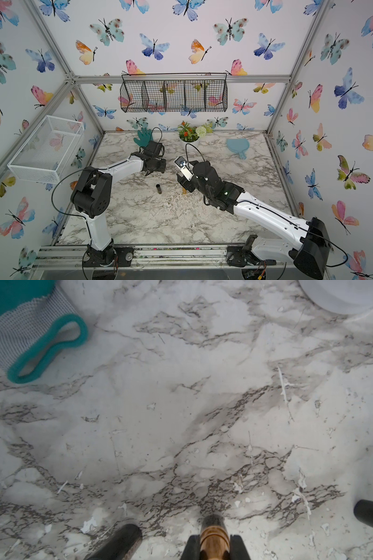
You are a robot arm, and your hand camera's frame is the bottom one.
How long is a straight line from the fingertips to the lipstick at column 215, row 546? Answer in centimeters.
The separation between the fingertips and the lipstick at column 215, row 546 measures 0.6cm.
